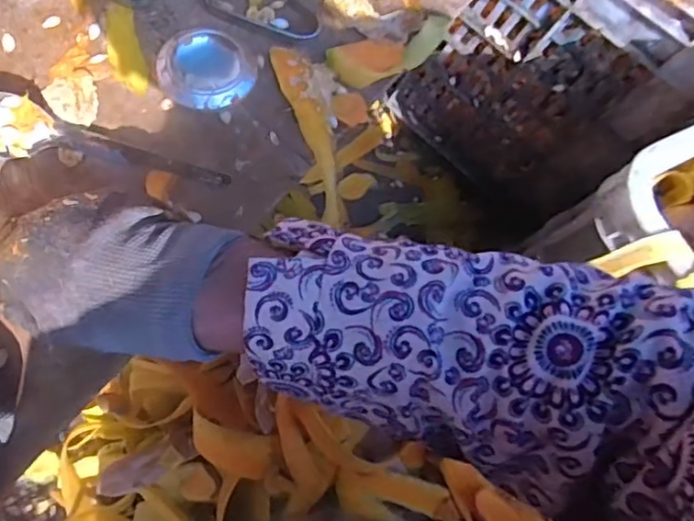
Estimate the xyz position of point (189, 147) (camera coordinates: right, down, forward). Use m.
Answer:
(-0.096, -0.069, 0.356)

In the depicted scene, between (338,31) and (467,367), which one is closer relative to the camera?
(467,367)

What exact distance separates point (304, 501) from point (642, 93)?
430 mm

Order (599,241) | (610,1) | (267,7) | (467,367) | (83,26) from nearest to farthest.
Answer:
(467,367), (83,26), (267,7), (599,241), (610,1)

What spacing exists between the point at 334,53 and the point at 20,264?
24.3 cm

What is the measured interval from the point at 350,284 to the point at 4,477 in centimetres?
19.9

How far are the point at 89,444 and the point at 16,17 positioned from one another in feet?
1.285

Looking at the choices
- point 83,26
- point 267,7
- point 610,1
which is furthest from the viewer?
point 610,1

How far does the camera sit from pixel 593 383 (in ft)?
0.754

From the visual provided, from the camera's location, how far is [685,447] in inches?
8.62

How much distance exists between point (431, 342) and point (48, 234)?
169mm

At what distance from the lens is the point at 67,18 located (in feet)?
1.194

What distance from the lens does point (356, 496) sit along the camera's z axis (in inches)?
19.14

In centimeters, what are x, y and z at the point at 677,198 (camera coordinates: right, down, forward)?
(21.8, -4.5, 47.7)

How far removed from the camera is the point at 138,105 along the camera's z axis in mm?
359

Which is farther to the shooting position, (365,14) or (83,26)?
(365,14)

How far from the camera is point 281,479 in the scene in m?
0.482

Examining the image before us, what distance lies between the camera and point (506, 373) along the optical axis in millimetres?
235

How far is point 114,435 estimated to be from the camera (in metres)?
0.532

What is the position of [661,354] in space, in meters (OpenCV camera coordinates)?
(0.097, 0.029, 0.225)

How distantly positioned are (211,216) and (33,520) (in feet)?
1.231

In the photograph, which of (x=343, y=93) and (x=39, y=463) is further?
(x=39, y=463)

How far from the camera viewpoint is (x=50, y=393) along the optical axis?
30.1 cm
